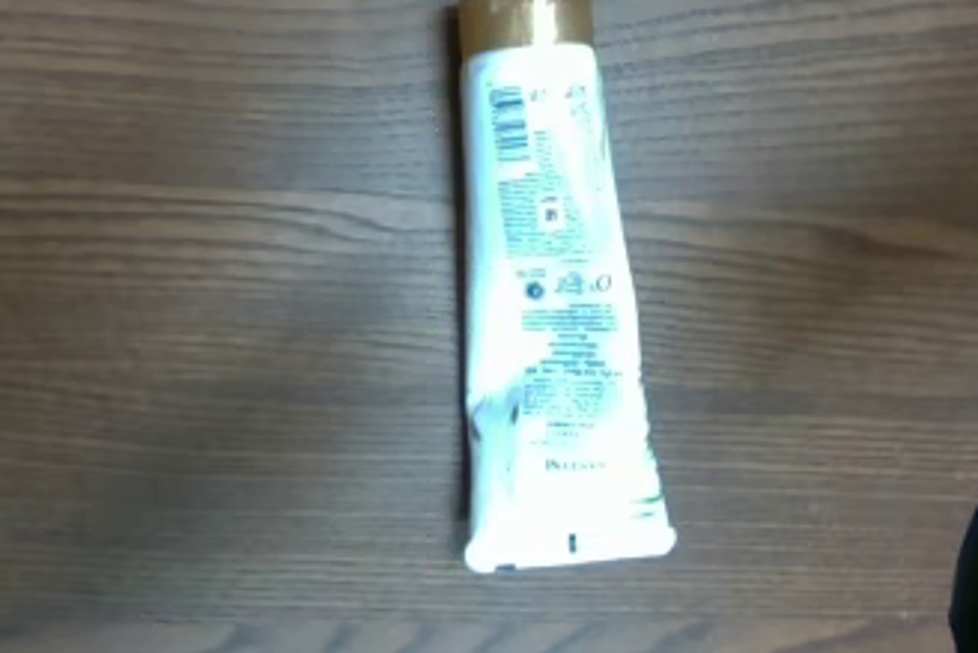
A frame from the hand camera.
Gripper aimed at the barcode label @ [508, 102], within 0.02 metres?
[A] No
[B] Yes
[A]
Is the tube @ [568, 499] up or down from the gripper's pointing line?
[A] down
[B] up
[A]
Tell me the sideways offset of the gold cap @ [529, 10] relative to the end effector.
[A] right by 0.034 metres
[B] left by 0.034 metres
[A]
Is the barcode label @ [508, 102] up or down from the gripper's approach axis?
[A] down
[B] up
[A]
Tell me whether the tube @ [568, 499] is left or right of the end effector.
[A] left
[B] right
[B]
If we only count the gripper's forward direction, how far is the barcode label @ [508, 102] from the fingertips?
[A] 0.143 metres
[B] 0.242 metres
[B]
